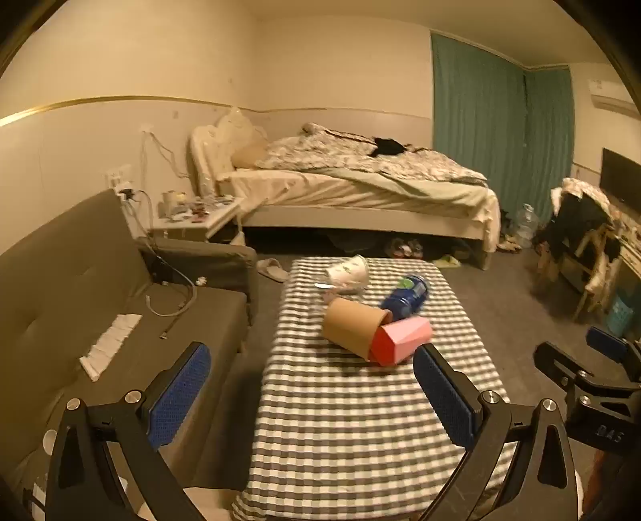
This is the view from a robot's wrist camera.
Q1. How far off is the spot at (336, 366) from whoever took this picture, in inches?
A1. approximately 14.4in

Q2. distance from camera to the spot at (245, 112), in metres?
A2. approximately 2.106m

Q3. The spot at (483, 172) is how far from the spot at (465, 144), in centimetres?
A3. approximately 46.4cm

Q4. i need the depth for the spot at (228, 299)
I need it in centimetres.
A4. approximately 84.3cm

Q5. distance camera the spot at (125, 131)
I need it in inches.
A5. approximately 29.9in

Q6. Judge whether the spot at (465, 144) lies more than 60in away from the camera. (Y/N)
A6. Y

